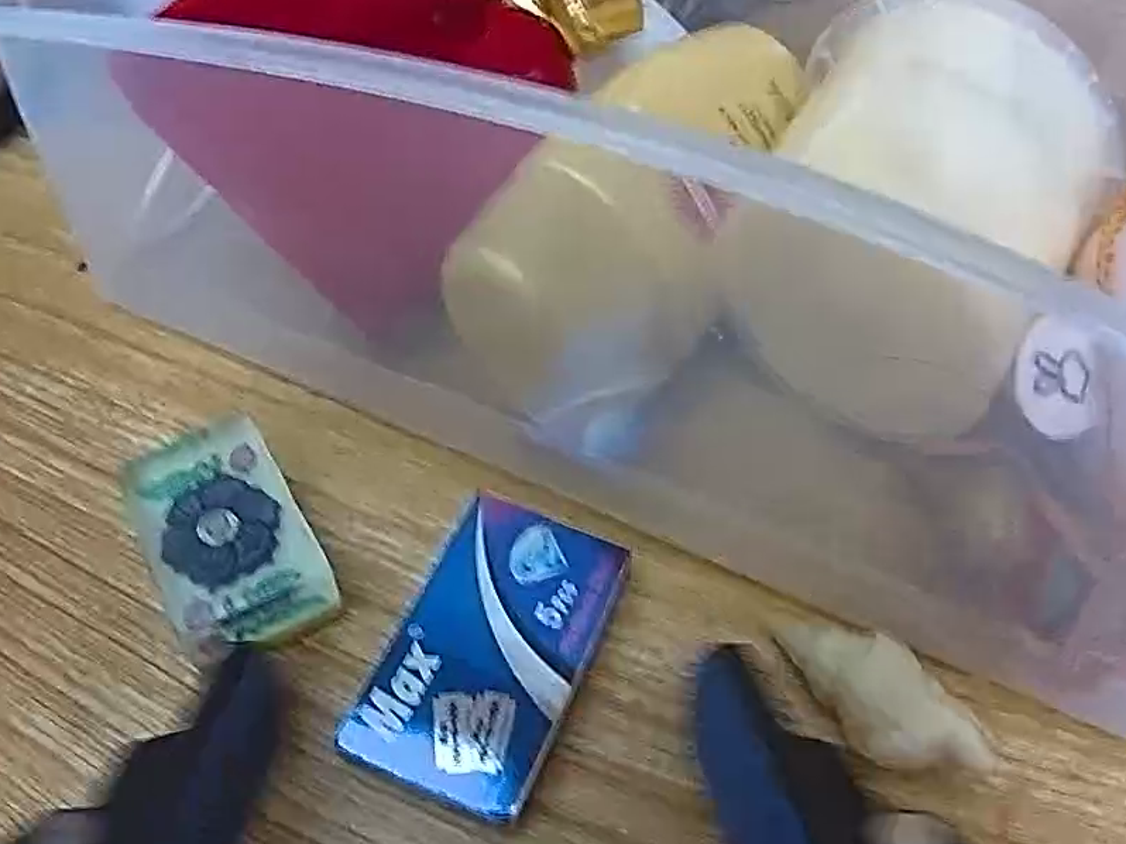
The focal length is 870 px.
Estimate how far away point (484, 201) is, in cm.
9.9
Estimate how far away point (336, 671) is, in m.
0.127
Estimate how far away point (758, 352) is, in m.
0.095
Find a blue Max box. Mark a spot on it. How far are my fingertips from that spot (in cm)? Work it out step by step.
Where the fingertips would meet: pixel (486, 690), depth ≈ 12.9 cm
Blue Max box: pixel (484, 656), depth ≈ 12.0 cm
Forward = object depth − fingertip depth = 12.0 − 12.9 = -0.9 cm
Right of the fingertips ≈ 0.0 cm
Down from the fingertips ≈ -0.7 cm
Total distance = √(forward² + right² + down²) = √((-0.9)² + 0.0² + (-0.7)²) = 1.1 cm
